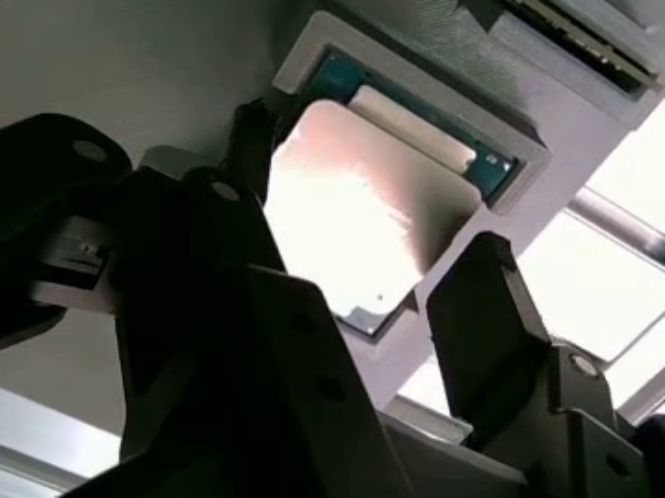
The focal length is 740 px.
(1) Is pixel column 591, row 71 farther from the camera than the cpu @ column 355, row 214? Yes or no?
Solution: no
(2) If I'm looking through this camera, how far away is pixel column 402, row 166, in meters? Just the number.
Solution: 0.15
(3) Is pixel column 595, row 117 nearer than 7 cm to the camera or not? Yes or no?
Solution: no
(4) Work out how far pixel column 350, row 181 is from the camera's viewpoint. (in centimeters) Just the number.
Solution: 15
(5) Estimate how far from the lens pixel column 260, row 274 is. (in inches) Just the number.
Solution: 4
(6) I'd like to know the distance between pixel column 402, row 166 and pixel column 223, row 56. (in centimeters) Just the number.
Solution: 4
